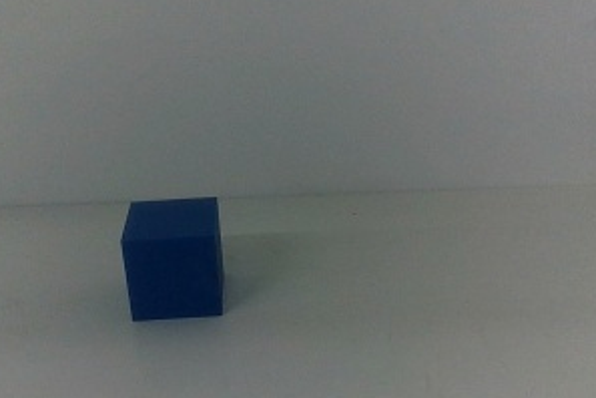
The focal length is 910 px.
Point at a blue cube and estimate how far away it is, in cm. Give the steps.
Location: (171, 244)
Endpoints: (168, 201), (176, 316)
Span in the image = sqrt((176 - 168)^2 + (316 - 201)^2) = 115 px
Physical span ≈ 6.5 cm
Distance = focal length * physical span / span in the image = 910 * 6.5 / 115 = 51.4 cm
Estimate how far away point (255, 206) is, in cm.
64.6
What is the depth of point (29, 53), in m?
0.63
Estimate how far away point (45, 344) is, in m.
0.49
